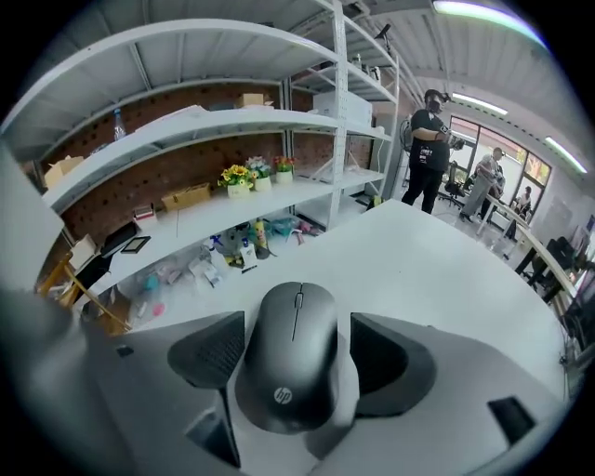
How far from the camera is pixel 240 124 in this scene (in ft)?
1.455

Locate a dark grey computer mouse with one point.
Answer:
(297, 358)

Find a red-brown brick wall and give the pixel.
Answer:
(165, 104)

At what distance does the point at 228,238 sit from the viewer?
3.607 feet

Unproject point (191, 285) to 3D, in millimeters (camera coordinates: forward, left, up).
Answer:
(794, 712, -292)

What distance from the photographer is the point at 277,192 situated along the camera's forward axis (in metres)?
0.797

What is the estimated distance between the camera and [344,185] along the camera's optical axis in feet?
3.231

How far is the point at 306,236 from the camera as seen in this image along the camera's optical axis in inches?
44.98

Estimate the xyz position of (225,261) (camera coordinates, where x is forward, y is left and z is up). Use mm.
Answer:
(830, 451, -121)

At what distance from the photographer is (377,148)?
1.773m

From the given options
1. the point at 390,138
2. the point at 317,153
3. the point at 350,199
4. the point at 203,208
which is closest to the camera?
the point at 203,208

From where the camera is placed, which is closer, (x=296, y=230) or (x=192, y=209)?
(x=192, y=209)

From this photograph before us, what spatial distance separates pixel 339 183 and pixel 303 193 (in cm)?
31.6

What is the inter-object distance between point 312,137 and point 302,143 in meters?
0.157

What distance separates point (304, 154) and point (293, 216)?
2.178 feet

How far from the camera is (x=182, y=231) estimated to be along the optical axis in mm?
527

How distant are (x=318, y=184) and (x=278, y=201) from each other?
0.374 m

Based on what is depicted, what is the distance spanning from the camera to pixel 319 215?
141.0 centimetres

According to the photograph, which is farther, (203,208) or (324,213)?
(324,213)
